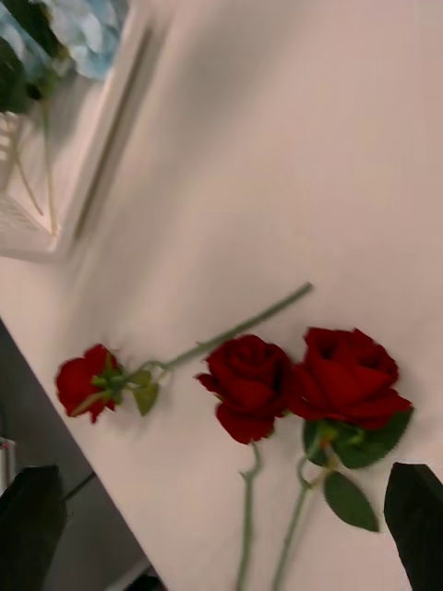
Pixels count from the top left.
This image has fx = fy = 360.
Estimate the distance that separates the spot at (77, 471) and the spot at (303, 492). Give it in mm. Around 1791 mm.
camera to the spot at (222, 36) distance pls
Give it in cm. Around 39.1 cm.
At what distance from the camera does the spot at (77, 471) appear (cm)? Around 179.2 cm.
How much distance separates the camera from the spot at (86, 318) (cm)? Around 52.7 cm.
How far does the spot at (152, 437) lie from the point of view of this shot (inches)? Around 17.6 in.
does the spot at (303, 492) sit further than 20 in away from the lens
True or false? False.
